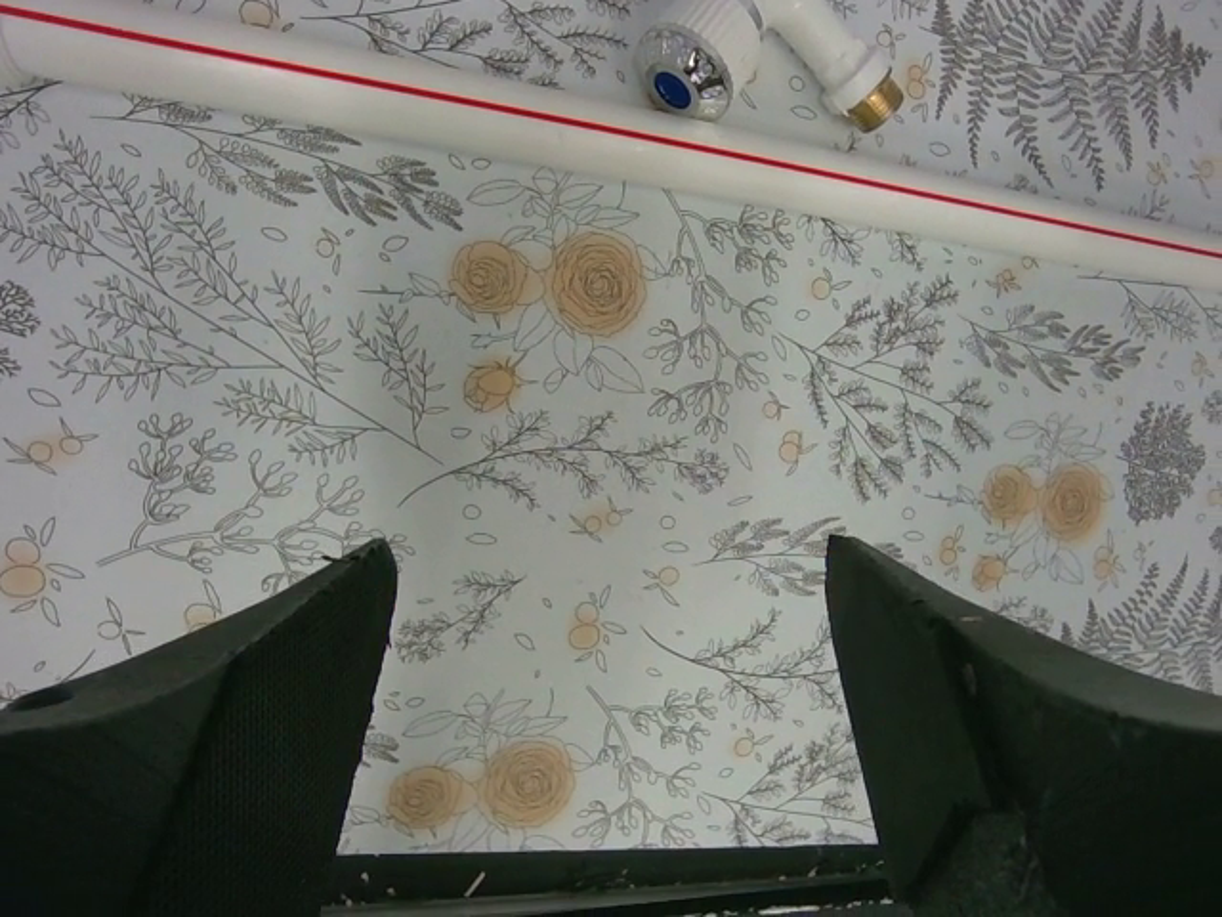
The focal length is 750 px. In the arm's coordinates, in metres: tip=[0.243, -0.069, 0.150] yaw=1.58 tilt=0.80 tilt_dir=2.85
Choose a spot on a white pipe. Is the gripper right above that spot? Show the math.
White pipe: pixel (96, 42)
Where the gripper would land: (508, 473)
Error right in the picture ≈ -0.123 m
Error up in the picture ≈ 0.137 m
Picture right, in the arm's axes = (cos(yaw), sin(yaw)) = (cos(1.58), sin(1.58)) = (-0.009, 1.000)
Picture up, in the arm's axes = (-sin(yaw), cos(yaw)) = (-1.000, -0.009)
Move = error right × picture right + error up × picture up = -0.123 × (-0.009, 1.000) + 0.137 × (-1.000, -0.009) = (-0.136, -0.124) m
Goal = tip + move = (0.243, -0.069) + (-0.136, -0.124) = (0.107, -0.193) m
Length of the move = √((-0.136)² + (-0.124)²) = 0.184 m
Lined up (within 0.02 m)? 0.184 ≥ 0.02, so no
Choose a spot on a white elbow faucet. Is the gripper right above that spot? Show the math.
White elbow faucet: pixel (697, 58)
Where the gripper would land: (508, 473)
Error right in the picture ≈ 0.060 m
Error up in the picture ≈ 0.142 m
Picture right, in the arm's axes = (cos(yaw), sin(yaw)) = (cos(1.58), sin(1.58)) = (-0.009, 1.000)
Picture up, in the arm's axes = (-sin(yaw), cos(yaw)) = (-1.000, -0.009)
Move = error right × picture right + error up × picture up = 0.060 × (-0.009, 1.000) + 0.142 × (-1.000, -0.009) = (-0.143, 0.059) m
Goal = tip + move = (0.243, -0.069) + (-0.143, 0.059) = (0.100, -0.010) m
Length of the move = √((-0.143)² + 0.059²) = 0.155 m
Lined up (within 0.02 m)? 0.155 ≥ 0.02, so no
